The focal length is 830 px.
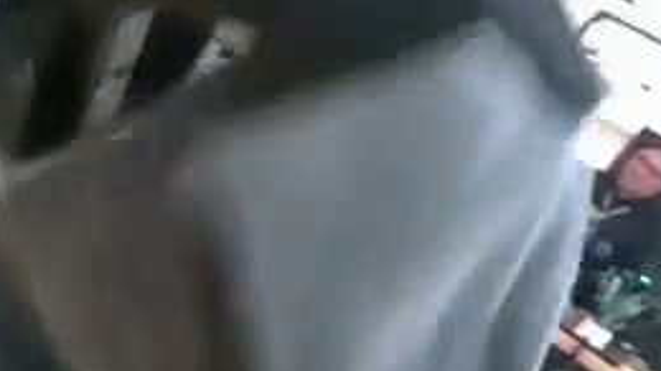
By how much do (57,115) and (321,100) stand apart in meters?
0.087

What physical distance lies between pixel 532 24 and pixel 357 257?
1.56 inches

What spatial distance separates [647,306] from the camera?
3070 millimetres

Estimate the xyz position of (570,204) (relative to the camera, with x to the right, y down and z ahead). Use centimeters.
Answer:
(3.5, 0.3, 13.4)

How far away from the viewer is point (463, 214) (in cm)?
11.8

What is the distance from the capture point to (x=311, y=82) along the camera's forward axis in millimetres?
128

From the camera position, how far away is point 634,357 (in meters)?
3.086

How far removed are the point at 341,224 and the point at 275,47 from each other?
33 millimetres

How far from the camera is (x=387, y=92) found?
11.5 cm

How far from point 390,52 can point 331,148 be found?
0.019 metres

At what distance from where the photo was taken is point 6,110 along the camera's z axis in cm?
17.6

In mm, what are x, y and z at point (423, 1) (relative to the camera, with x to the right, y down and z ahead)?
(12, -24, 120)

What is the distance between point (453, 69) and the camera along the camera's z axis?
117 millimetres

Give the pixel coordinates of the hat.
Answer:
[280,318]

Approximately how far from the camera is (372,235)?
115 mm
